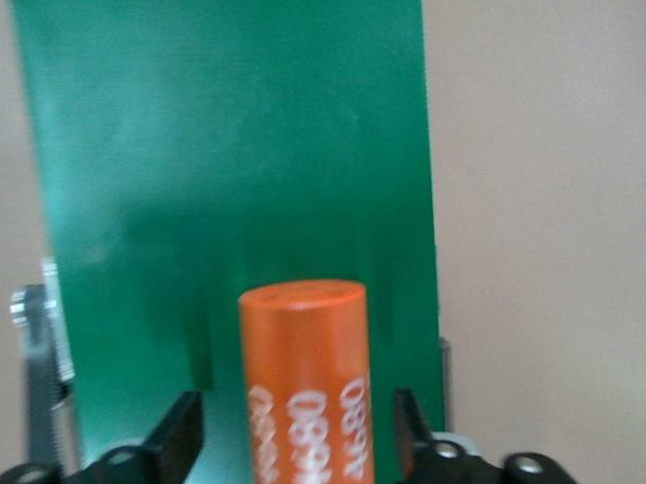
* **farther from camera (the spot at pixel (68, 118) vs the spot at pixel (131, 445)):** The spot at pixel (68, 118).
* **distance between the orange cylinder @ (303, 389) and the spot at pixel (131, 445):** 5.0 cm.
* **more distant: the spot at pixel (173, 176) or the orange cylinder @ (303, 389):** The spot at pixel (173, 176).
